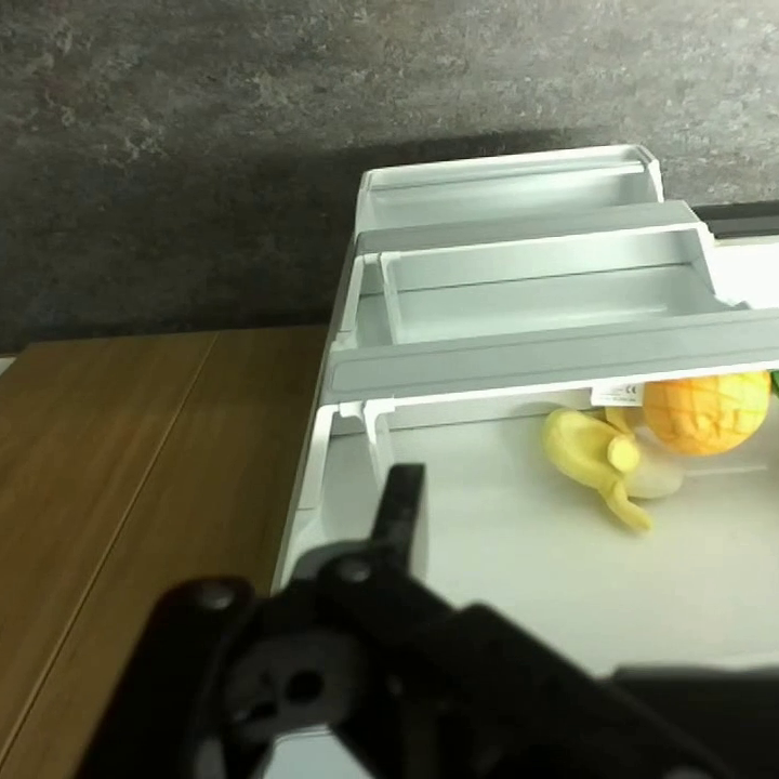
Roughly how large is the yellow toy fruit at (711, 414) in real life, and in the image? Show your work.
Real size ≈ 9.2 cm
Edges: (645, 421), (767, 409)
Size in pixels = √((767 - 645)² + (421 - 409)²) = 123 px
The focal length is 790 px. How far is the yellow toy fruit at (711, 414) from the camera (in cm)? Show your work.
Depth = focal length × real size / size in pixels = 790 × 9.2 / 123 = 59.1 cm
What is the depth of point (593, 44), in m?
1.338
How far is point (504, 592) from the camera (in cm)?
62.8
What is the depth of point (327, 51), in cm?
136.3
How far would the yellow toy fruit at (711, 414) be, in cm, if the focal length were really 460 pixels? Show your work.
Depth = focal length × real size / size in pixels = 460 × 9.2 / 123 = 34.4 cm
